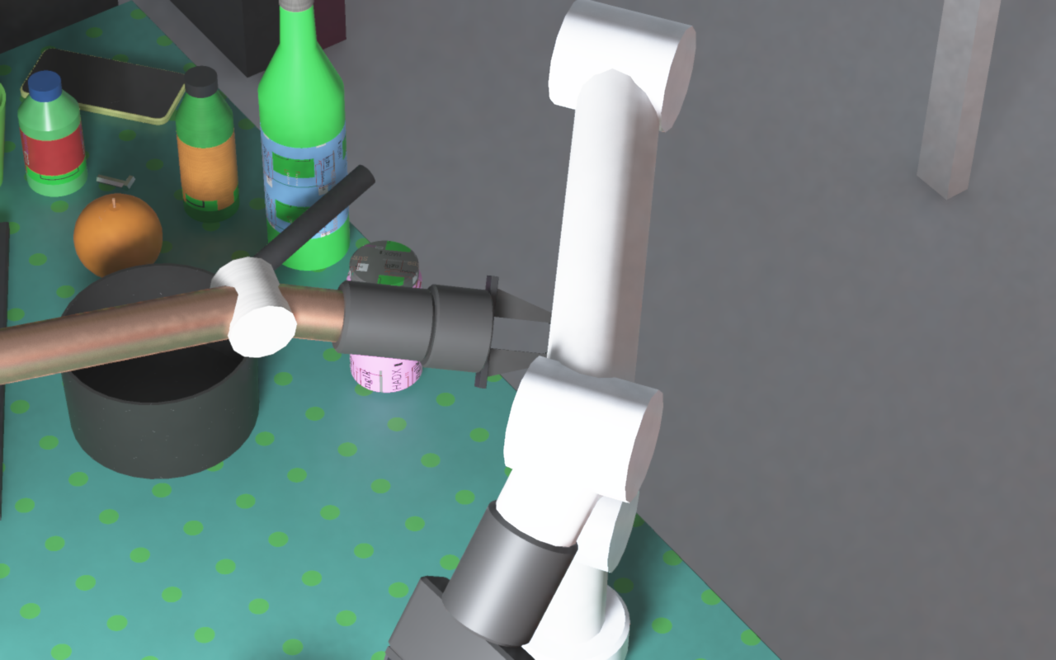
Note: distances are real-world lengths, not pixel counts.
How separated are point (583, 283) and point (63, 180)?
3.139ft

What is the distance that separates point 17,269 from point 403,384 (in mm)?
390

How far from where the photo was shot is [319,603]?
2.263 metres

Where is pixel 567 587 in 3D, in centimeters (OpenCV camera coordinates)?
(3.0, 20.0, 214.3)

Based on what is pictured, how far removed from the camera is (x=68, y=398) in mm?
2349

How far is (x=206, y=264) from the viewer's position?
2542 mm

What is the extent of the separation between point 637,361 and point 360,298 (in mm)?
1564

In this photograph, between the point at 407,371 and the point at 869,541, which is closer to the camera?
the point at 407,371

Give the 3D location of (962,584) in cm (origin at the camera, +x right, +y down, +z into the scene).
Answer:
(54.7, 32.0, 347.2)

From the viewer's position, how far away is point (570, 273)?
69.89 inches

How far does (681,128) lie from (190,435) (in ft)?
6.125

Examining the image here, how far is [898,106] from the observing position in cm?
412.1

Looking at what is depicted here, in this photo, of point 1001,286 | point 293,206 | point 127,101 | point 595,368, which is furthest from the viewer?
point 1001,286

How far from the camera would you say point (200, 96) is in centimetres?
248.5

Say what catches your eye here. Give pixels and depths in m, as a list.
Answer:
- phone (114, 86): 2.704 m
- hex key (116, 181): 2.609 m

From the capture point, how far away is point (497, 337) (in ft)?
12.350

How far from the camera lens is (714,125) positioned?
13.392 feet
